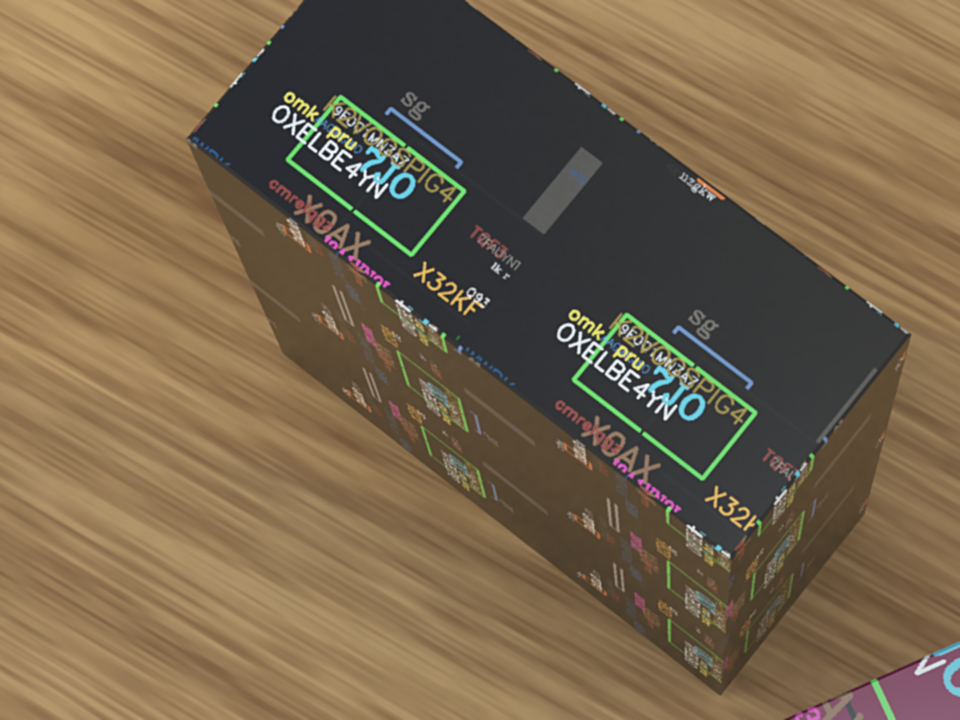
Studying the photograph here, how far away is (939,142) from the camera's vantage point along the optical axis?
973mm

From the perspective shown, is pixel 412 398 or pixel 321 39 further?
pixel 412 398

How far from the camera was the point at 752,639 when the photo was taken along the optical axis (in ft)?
2.988

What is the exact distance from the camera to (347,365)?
0.900 m

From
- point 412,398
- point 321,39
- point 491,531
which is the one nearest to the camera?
point 321,39

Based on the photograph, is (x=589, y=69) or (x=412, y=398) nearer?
(x=412, y=398)

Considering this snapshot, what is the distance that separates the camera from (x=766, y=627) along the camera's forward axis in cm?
92.2

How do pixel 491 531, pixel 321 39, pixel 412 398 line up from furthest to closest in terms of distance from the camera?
pixel 491 531 > pixel 412 398 > pixel 321 39

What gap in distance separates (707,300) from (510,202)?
0.048 meters

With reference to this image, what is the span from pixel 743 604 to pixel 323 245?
0.462 feet

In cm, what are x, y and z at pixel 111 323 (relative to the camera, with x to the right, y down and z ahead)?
(-10.1, -1.0, 97.4)

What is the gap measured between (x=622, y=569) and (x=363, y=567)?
10.8cm

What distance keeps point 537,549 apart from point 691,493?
7.78 inches

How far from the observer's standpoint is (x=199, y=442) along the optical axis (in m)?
0.964

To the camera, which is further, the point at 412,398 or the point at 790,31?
the point at 790,31

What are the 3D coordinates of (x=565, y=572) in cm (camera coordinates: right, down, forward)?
(2.3, 5.7, 94.5)

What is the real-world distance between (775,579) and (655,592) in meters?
0.029

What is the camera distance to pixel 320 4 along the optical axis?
78.2 centimetres

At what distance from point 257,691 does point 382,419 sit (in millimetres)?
80

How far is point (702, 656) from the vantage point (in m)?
0.900

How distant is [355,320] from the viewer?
0.828 metres

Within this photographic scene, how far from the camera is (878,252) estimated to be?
96.7 centimetres

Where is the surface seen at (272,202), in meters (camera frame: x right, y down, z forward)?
(-0.045, -0.034, 0.772)
